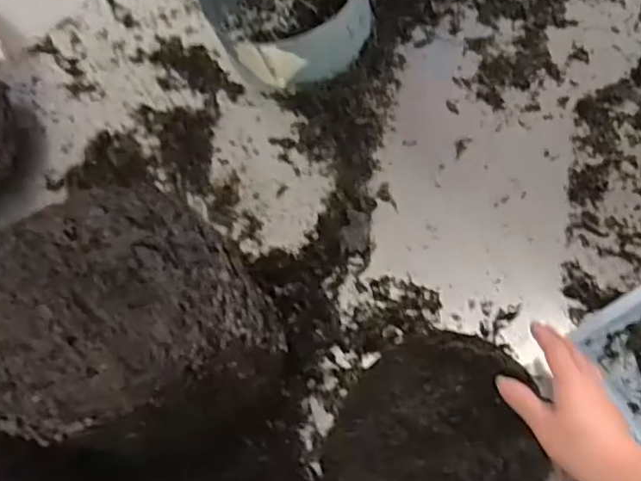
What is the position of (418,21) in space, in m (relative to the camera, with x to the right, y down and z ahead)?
(0.131, -0.279, 0.822)

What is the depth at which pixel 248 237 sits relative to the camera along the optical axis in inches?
29.99

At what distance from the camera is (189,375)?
513 millimetres

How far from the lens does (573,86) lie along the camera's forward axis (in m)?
0.736

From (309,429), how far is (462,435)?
0.532ft

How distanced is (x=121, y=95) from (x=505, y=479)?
0.651 metres

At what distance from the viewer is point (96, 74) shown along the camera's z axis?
2.951 ft

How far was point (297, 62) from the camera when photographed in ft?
2.567

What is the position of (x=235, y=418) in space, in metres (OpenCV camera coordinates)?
(-0.069, 0.162, 0.607)

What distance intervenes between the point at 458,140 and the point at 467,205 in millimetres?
84

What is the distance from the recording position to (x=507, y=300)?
2.142 ft

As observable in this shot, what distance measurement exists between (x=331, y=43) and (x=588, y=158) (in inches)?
13.02

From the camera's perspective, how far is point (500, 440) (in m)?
0.557

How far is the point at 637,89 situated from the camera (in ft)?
2.341

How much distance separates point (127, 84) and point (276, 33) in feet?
0.644

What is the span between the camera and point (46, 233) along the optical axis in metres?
0.578

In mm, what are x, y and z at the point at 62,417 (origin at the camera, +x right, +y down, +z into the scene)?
(-173, 127, 503)
